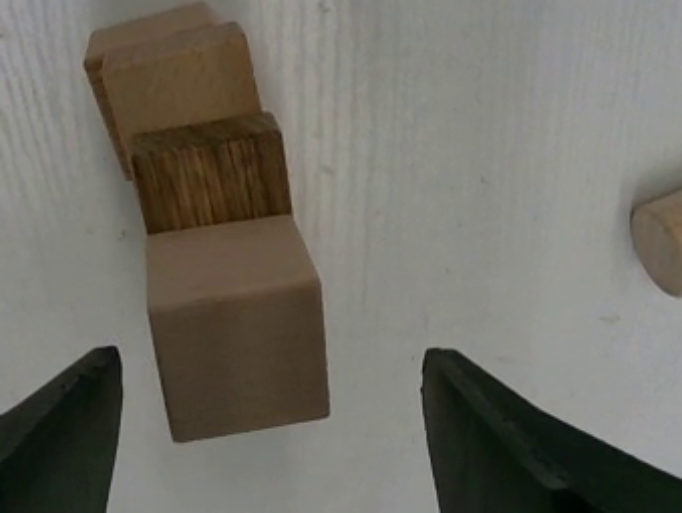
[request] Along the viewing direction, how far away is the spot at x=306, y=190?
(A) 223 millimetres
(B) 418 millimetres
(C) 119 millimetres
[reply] (A) 223 millimetres
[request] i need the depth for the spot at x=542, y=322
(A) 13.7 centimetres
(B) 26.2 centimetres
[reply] (B) 26.2 centimetres
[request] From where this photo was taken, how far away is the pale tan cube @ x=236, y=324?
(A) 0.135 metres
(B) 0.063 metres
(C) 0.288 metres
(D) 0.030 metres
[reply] (A) 0.135 metres
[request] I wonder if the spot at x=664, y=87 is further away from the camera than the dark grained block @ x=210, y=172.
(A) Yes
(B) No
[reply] (A) Yes
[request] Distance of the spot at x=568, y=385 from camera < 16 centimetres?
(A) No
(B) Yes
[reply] (A) No
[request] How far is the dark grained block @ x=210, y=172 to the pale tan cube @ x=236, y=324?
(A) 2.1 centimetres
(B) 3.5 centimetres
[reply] (B) 3.5 centimetres
